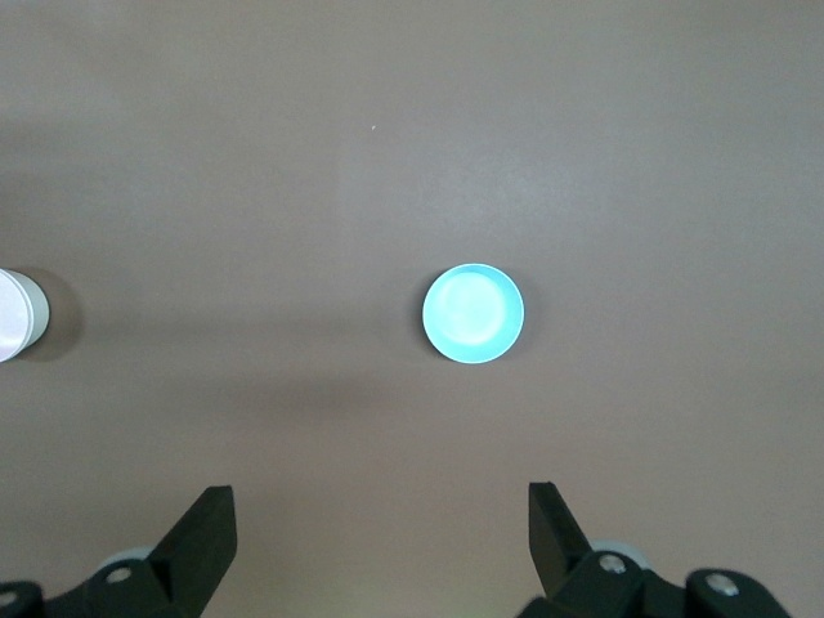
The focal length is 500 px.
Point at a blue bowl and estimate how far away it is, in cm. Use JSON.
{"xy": [473, 305], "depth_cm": 62.8}
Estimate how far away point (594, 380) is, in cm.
65.2
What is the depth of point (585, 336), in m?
0.644
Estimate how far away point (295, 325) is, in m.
0.638
